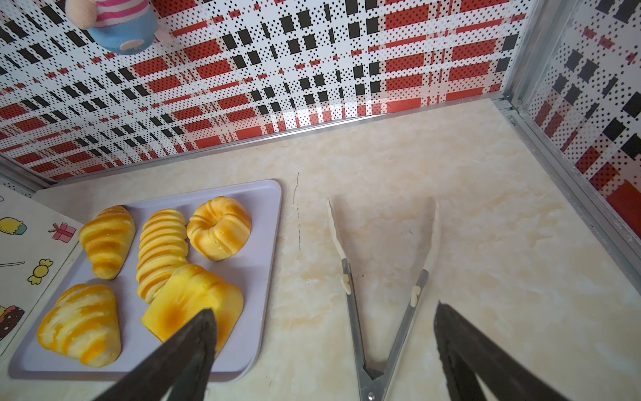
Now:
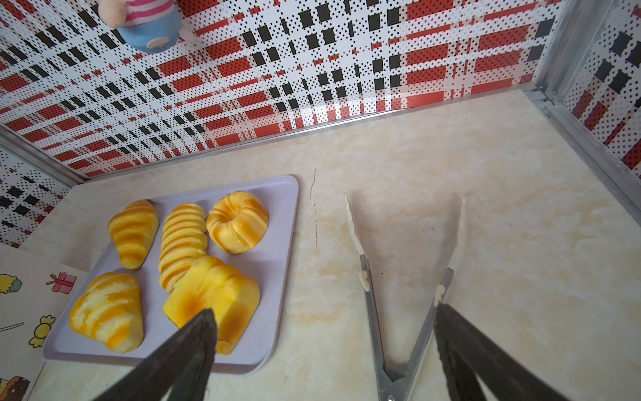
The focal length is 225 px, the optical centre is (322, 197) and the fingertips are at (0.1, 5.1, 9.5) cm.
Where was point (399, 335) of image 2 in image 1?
[378, 334]
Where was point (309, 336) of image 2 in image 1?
[293, 340]
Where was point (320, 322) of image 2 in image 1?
[304, 326]
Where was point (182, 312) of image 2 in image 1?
[163, 323]
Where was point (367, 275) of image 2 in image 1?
[348, 279]
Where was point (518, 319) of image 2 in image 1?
[485, 315]
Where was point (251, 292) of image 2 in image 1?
[234, 299]
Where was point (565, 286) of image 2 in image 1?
[525, 283]
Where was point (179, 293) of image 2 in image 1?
[159, 304]
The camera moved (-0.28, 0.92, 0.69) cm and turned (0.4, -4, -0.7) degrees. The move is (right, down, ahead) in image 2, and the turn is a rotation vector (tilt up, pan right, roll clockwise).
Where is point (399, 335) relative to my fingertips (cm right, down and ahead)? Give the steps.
Match in image 1: (378, 334)
Lens distortion: small
Corrected for the turn = (378, 334) rotated by (-0.4, 4, 0.7) degrees = (394, 340)
Shift in x = 394 - 399 = -5 px, too small to triangulate
Depth by eye ≈ 23.1 cm
Right of the camera ≈ 7.9 cm
Down from the camera ≈ 13.3 cm
From the fingertips = (right, down, depth) - fingertips = (7.9, 13.3, 23.1) - (0.1, 5.1, 9.5) = (7.8, 8.2, 13.6) cm
Between the fingers? no
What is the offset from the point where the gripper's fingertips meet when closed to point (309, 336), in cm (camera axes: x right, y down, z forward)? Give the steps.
Match in image 1: (293, 340)
Lens distortion: small
Corrected for the turn = (293, 340) rotated by (-0.4, 4, 0.7) degrees = (307, 341)
Shift in y = 341 - 336 = 5 px, too small to triangulate
Depth by eye ≈ 25.4 cm
Right of the camera ≈ -1.5 cm
Down from the camera ≈ 14.7 cm
From the fingertips = (right, down, depth) - fingertips = (-1.5, 14.7, 25.4) - (0.1, 5.1, 9.5) = (-1.6, 9.6, 15.9) cm
Between the fingers? no
